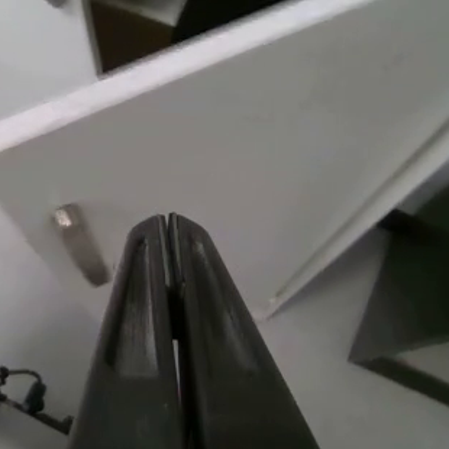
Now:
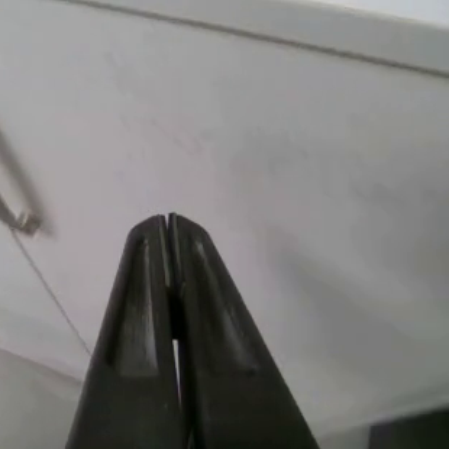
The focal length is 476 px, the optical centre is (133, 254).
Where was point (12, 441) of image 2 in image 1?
[45, 297]
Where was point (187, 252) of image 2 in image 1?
on the gripper
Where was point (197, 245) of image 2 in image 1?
on the gripper
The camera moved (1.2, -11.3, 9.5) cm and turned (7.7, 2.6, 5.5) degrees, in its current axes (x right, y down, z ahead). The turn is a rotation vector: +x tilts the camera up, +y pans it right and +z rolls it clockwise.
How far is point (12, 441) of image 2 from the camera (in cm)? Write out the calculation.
Same point in image 1: (45, 297)
Lens distortion: small
Corrected for the turn = (45, 297) rotated by (-7.7, -2.6, -5.5) degrees = (28, 373)
Disparity in y = 373 - 441 = -68 px
Pixels from centre = 373 - 254 = 119 px
Depth = (focal length * move down - pixels from centre * move ahead) / disparity = (476 * (-11.3) - 119 * 9.5) / (-68) = (-5378.8 - 1130.5) / (-68) = -6509.3 / (-68) = 95.7 cm
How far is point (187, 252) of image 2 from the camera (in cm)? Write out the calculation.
Same point in image 1: it moves with the camera, so can't triangulate
Estimated depth ~ 11.5 cm
